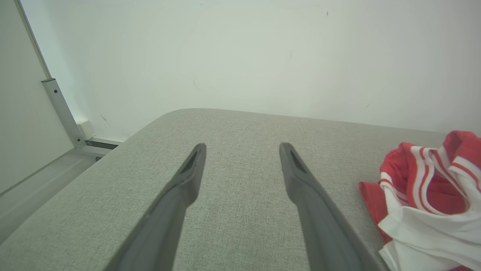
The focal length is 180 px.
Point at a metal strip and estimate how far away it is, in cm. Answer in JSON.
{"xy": [50, 86], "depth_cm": 74.8}
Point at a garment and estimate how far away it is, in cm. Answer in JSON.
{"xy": [423, 200], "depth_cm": 17.1}
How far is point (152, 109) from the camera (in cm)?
76.1
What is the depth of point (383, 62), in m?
0.528
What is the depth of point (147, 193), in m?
0.249
